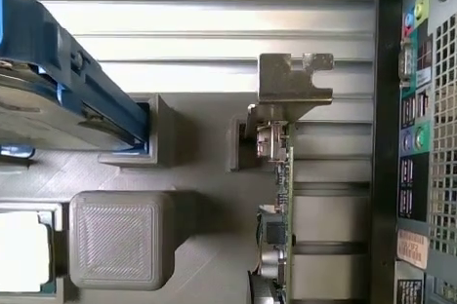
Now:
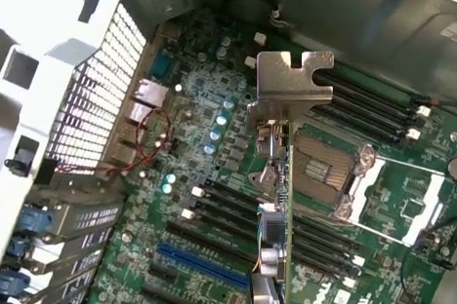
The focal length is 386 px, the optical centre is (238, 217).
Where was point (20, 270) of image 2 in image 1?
out of view
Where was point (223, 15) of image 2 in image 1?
out of view
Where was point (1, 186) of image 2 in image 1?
out of view
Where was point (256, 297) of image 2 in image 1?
moved
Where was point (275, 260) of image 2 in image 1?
moved
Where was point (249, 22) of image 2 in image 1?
out of view
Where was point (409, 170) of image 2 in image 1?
out of view
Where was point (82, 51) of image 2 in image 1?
out of view
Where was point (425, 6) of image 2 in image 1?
out of view
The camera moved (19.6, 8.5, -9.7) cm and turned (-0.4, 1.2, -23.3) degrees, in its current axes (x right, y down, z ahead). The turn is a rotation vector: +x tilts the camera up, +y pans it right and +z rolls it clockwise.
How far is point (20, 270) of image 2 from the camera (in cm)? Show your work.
Same point in image 1: out of view, so can't triangulate
Estimated depth ≈ 23.1 cm
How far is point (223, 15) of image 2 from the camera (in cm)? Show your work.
Same point in image 1: out of view, so can't triangulate
Estimated depth ≈ 32.4 cm
